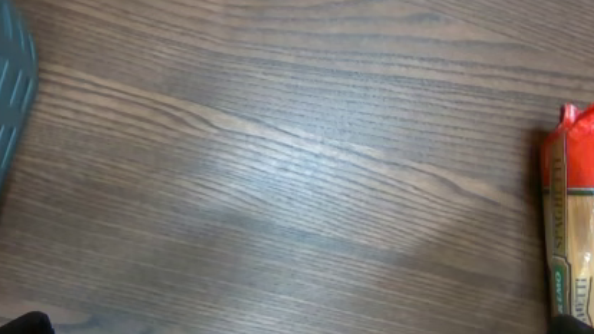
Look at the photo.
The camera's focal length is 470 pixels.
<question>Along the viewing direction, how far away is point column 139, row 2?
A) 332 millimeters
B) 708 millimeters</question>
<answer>A</answer>
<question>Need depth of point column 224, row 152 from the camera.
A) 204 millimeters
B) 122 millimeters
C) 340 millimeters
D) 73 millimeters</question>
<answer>C</answer>
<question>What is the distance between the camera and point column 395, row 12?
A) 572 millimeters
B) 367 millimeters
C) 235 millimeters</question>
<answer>B</answer>
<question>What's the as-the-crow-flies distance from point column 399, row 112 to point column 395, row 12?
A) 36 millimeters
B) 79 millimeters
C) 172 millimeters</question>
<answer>B</answer>
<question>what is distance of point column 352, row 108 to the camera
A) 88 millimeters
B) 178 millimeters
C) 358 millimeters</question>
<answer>C</answer>
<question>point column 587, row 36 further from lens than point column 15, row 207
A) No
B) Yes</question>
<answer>B</answer>
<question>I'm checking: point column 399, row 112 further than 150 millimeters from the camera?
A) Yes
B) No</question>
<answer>A</answer>
